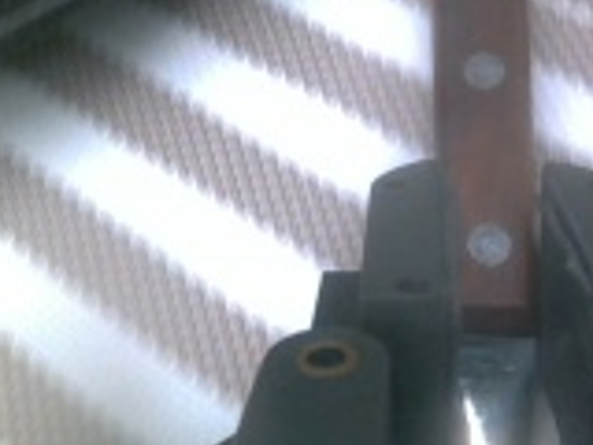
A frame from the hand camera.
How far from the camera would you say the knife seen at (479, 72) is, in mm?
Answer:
About 100 mm.
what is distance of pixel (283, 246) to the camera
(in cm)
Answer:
Close to 12 cm.
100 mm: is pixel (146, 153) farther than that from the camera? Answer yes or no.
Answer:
Yes.
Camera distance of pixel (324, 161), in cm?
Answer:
Depth: 12 cm.
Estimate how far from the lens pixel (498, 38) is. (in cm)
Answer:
It's roughly 10 cm from the lens.
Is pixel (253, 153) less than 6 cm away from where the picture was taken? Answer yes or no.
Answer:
No.
